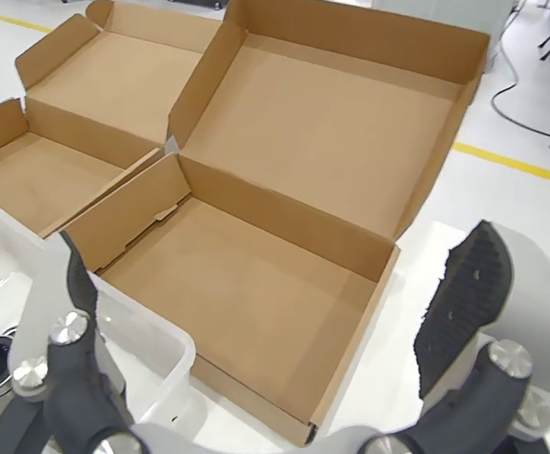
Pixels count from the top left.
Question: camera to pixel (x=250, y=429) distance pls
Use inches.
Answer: It's 12.9 inches away.

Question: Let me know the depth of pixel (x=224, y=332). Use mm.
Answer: I'd estimate 389 millimetres.

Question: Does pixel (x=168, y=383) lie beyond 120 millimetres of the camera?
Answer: yes

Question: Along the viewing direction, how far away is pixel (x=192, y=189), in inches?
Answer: 20.1 inches.

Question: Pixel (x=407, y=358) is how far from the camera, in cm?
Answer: Its depth is about 37.8 centimetres.

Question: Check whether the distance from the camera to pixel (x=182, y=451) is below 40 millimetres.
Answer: no

